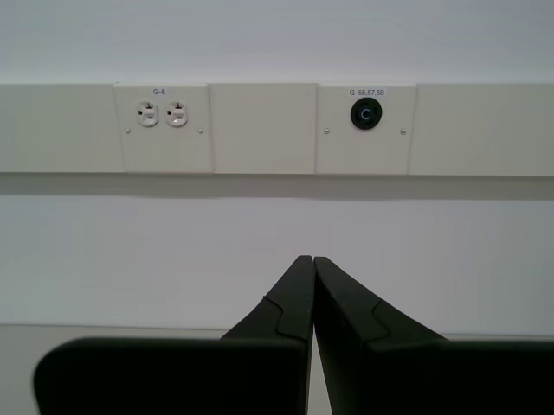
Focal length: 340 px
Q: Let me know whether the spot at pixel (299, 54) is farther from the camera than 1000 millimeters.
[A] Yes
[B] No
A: [B]
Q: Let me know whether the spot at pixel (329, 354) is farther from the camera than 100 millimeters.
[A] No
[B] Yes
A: [A]
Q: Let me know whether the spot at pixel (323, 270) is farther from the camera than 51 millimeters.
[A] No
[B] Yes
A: [B]
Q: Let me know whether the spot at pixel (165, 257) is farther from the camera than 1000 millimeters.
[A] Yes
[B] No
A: [B]
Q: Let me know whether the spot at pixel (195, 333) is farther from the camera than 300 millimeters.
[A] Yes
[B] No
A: [A]
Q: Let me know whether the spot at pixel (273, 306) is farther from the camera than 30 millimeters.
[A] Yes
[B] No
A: [A]
